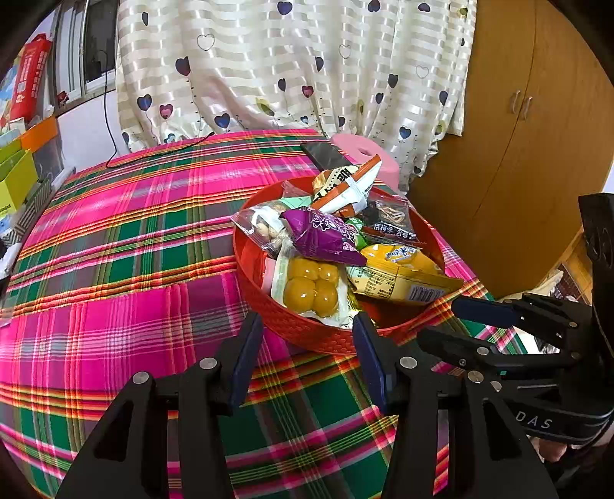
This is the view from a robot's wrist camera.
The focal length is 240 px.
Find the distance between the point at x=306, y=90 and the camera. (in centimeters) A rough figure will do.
65 cm
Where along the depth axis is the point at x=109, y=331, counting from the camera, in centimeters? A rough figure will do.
17 cm
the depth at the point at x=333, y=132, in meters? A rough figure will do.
0.78 m
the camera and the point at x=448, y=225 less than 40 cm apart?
Nope
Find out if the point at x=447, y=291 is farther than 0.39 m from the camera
Nope
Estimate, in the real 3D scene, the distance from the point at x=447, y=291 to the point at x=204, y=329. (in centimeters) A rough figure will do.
21 cm
